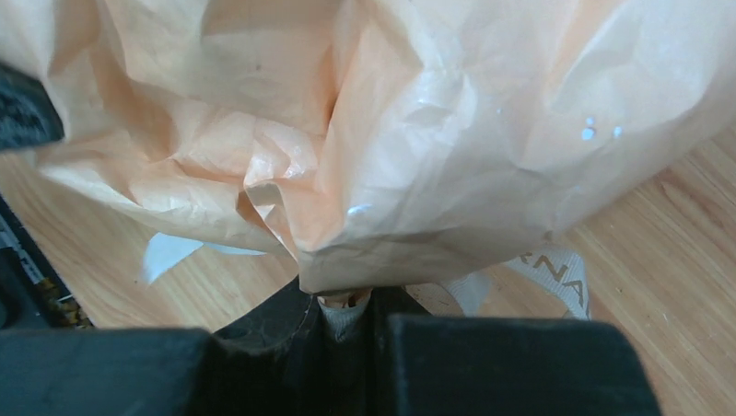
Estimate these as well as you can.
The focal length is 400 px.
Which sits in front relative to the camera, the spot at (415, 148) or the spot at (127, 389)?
the spot at (127, 389)
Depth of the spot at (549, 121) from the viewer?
~2.4 inches
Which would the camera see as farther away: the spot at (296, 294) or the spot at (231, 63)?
the spot at (296, 294)
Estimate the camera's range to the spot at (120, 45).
~3.0 inches
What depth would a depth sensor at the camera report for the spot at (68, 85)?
~3.0 inches
